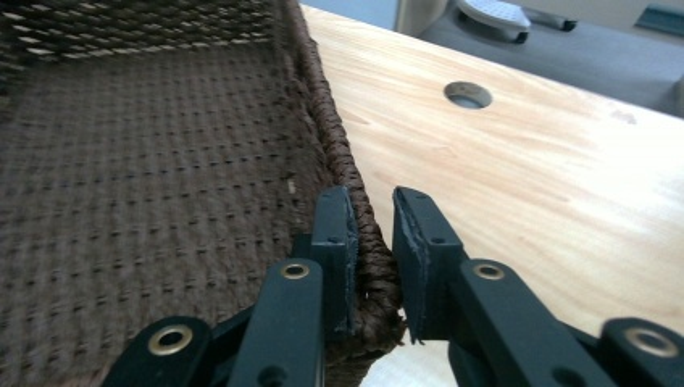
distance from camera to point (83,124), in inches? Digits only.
11.3
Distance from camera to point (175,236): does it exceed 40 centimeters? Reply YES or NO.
NO
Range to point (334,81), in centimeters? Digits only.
37.3
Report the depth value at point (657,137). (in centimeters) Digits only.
33.3
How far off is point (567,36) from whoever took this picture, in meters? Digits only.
1.773
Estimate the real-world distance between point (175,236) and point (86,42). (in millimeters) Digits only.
252
